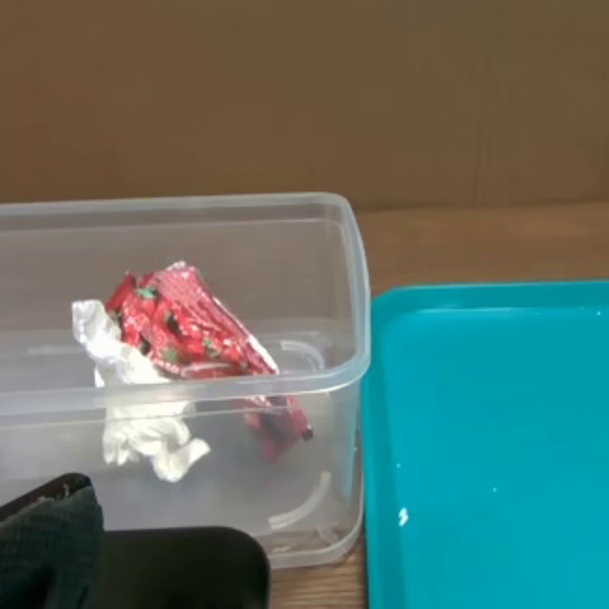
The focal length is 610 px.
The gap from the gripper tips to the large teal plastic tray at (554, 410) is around 27.7 cm.
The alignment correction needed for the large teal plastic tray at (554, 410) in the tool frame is 9.4 cm right and 14.5 cm down.
